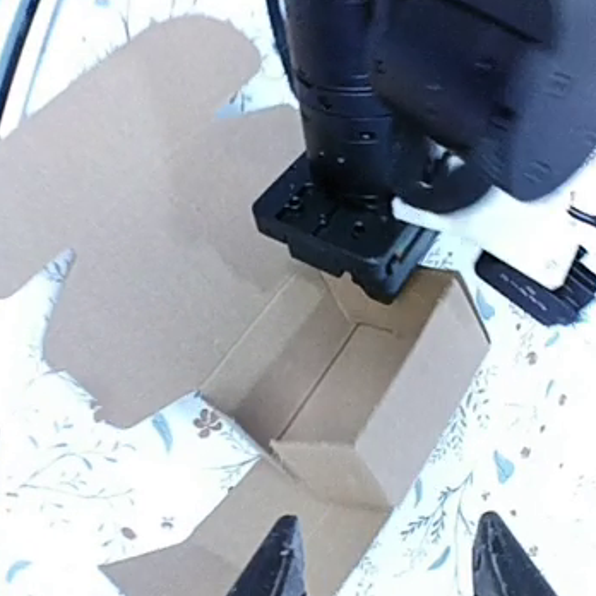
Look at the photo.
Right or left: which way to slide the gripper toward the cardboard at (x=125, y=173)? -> left
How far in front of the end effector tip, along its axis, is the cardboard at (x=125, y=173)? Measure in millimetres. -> 187
